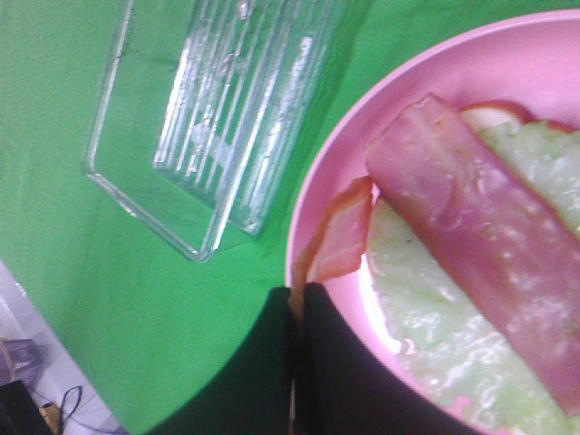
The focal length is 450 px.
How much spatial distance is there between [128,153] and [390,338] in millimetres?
228

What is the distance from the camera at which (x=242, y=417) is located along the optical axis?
2.53 inches

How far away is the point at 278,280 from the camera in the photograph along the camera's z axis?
270 millimetres

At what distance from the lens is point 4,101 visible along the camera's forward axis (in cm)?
49.2

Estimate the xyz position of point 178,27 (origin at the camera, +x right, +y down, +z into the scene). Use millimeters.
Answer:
(-77, -119, 314)

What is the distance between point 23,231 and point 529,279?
476 mm

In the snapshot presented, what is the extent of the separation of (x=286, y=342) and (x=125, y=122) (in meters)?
0.274

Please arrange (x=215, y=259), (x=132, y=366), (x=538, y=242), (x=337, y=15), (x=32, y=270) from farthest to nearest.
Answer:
1. (x=32, y=270)
2. (x=132, y=366)
3. (x=215, y=259)
4. (x=337, y=15)
5. (x=538, y=242)

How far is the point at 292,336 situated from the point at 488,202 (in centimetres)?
10.5

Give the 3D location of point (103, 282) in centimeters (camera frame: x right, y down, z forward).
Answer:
(-15.7, 6.8, 38.3)

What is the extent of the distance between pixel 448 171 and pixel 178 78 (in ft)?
0.685

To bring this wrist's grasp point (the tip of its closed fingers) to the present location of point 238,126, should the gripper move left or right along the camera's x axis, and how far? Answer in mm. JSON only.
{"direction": "left", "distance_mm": 32}

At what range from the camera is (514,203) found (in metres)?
0.165

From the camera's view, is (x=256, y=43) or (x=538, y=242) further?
(x=256, y=43)

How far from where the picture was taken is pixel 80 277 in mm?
406

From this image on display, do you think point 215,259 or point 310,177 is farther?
point 215,259

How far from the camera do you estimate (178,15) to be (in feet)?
1.030

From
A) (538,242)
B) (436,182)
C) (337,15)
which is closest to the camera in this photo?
(538,242)

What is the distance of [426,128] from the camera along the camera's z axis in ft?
0.606

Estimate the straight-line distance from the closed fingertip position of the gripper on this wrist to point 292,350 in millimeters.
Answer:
21

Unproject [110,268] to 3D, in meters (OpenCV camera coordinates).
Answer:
(-0.149, 0.056, 0.377)

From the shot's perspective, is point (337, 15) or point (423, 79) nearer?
point (423, 79)

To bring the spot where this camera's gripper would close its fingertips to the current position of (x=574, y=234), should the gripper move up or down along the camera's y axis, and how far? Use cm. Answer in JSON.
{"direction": "up", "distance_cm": 2.0}

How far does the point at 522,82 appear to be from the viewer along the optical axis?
0.181m

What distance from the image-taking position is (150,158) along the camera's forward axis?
334mm

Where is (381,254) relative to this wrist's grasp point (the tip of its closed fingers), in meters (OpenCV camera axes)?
(0.040, -0.008, 0.077)

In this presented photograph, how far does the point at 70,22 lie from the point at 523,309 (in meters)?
0.420
